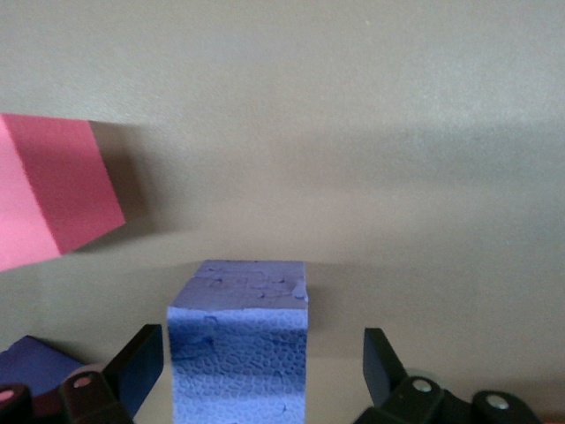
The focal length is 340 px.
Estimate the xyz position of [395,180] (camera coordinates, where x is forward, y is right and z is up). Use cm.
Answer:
(18.9, 6.1, 1.9)

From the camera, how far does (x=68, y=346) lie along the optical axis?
21.3 centimetres

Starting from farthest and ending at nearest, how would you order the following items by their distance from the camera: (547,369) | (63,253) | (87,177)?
(547,369), (87,177), (63,253)

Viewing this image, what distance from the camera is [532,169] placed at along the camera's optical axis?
0.613ft

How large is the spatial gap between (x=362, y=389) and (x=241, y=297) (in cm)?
12.0

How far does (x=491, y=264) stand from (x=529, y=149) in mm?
67

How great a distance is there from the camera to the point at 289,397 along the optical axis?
150 mm

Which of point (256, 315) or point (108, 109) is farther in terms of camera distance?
point (108, 109)

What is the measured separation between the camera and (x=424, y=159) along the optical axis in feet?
0.613

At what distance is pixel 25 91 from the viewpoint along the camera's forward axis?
0.596 ft

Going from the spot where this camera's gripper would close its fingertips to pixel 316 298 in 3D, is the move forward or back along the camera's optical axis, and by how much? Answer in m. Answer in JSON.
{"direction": "forward", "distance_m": 0.040}

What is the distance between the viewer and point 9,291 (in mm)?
206

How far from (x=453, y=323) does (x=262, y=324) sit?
0.130m

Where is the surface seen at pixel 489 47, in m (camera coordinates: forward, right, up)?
(0.174, 0.105, 0.087)

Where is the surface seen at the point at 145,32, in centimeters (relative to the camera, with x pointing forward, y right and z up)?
(17.5, -7.2, 9.5)

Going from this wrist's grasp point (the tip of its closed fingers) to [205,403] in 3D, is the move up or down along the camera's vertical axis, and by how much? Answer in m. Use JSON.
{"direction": "down", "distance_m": 0.021}

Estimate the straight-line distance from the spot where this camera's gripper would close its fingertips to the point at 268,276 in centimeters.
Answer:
3.4

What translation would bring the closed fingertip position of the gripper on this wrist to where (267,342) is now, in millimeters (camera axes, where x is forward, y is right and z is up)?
(-20, 3, 9)

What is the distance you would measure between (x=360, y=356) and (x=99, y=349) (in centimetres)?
16.4

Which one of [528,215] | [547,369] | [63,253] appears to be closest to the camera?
[63,253]

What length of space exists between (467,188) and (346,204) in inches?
2.67

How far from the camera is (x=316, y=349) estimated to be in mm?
212

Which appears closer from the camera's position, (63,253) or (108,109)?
(63,253)

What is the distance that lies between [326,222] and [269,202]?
0.034m

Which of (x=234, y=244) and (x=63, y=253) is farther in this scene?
(x=234, y=244)

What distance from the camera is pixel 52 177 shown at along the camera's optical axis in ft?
0.482

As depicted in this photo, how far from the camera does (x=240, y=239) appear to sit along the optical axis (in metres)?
0.198
